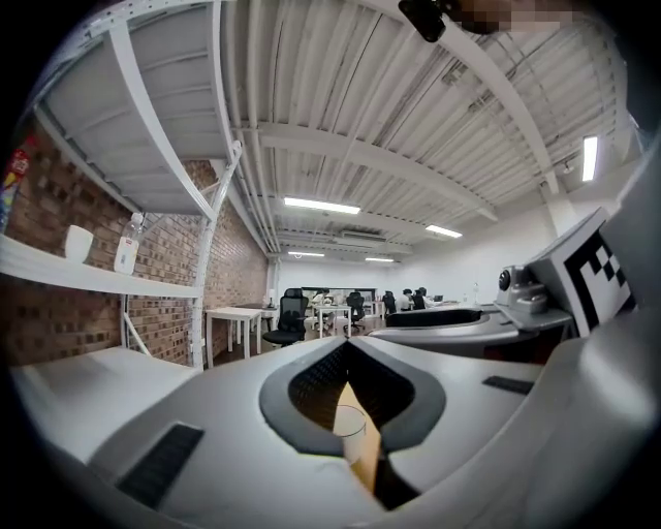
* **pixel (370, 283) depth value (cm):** 453.2
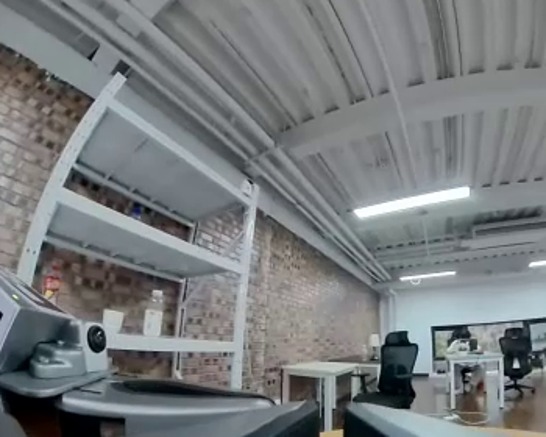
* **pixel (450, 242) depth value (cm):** 312.7
